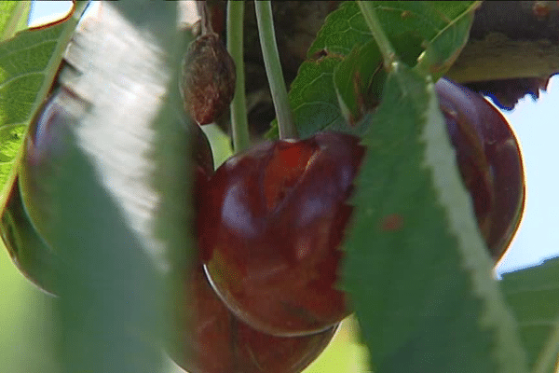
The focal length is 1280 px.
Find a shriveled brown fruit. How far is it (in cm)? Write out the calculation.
Position in the image: (207, 78)
Endpoints: (205, 123), (210, 33)
Apparent span = sqrt((210 - 205)^2 + (123 - 33)^2) = 90 px
True span ≈ 1.3 cm
Depth = focal length * true span / apparent span = 1280 * 1.3 / 90 = 18.5 cm
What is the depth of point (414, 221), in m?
0.119
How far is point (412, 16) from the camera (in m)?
0.161
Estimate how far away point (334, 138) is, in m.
0.157
